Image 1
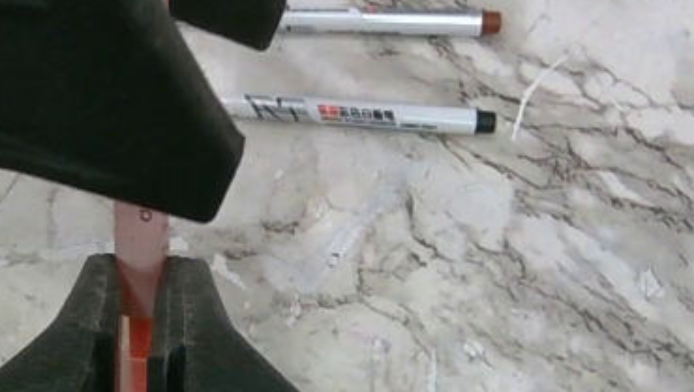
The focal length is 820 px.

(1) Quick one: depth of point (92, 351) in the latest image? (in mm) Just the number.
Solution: 93
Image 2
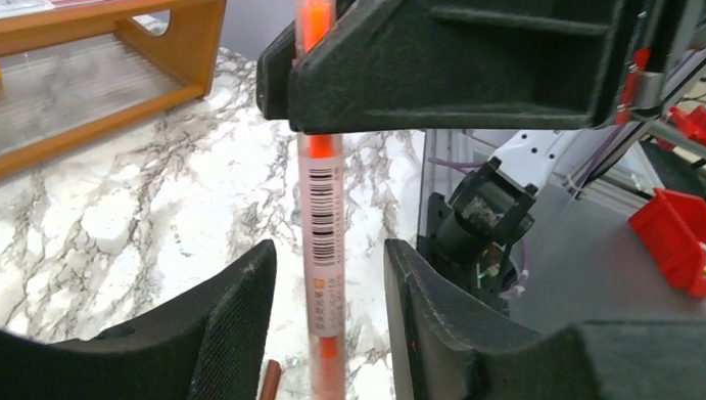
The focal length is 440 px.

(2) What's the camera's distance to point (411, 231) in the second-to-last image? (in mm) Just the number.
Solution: 327
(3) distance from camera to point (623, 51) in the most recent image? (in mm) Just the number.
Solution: 108
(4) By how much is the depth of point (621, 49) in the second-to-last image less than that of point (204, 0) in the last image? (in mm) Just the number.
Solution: 150
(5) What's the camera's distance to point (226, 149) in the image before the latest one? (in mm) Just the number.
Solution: 108
